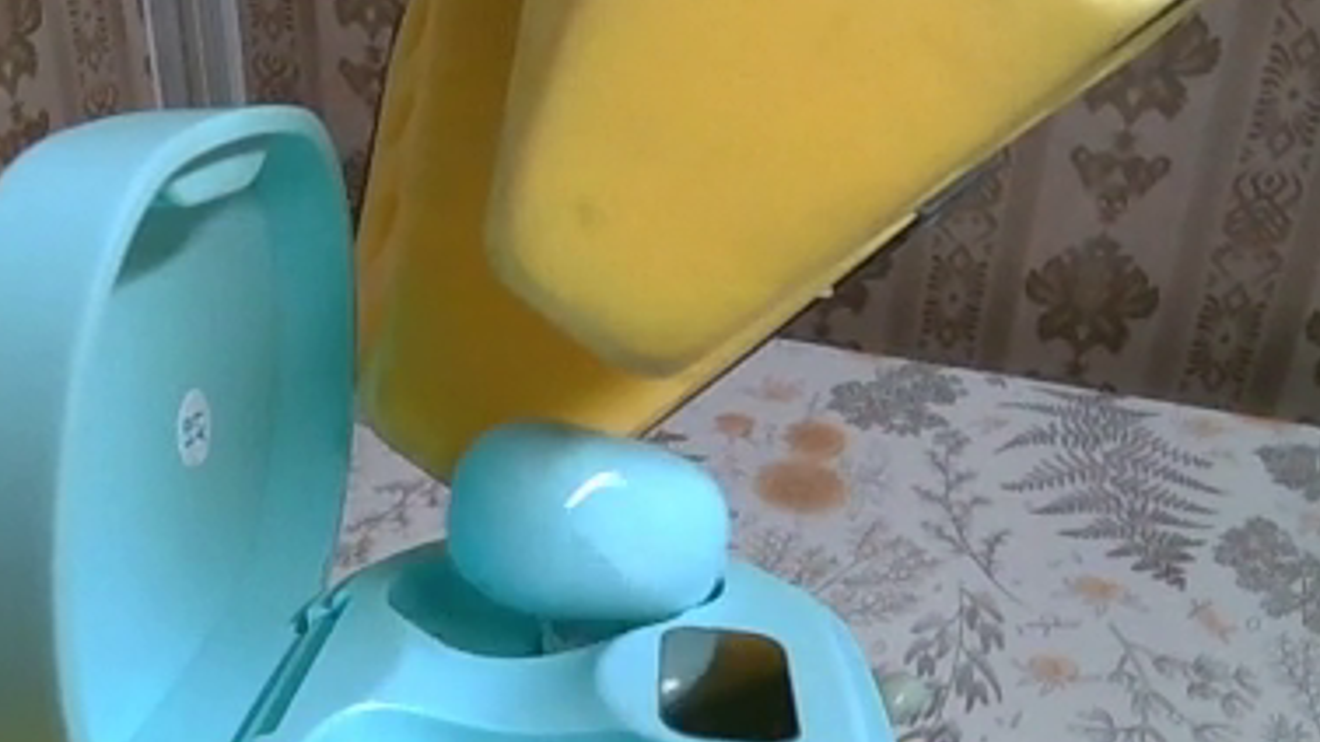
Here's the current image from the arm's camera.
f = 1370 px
Input: If the glossy pale-cyan earbud at pixel (586, 523) drifted to the left in the image and the lid didn't move, would the two get closer horizontally?
Output: yes
Input: Would 'it's to the right of the glossy pale-cyan earbud at pixel (586, 523)' be a correct hint for locating the lid in this photo?
Output: no
